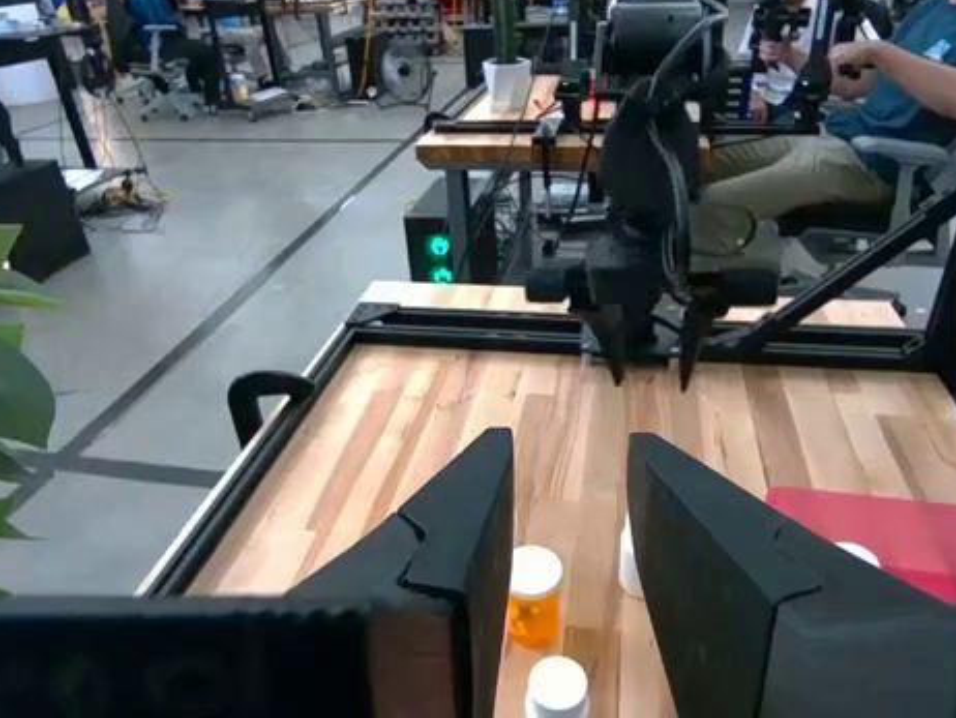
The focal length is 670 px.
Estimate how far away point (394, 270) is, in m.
3.226
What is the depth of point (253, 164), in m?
4.893
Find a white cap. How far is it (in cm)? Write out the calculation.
Pixel: (539, 570)
Endpoints: (535, 547), (535, 599)
Apparent span = 599 − 547 = 52 px
Physical span ≈ 3.9 cm
Distance = focal length × physical span ÷ apparent span = 670 × 3.9 ÷ 52 = 50.2 cm
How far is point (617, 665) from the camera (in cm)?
49.2
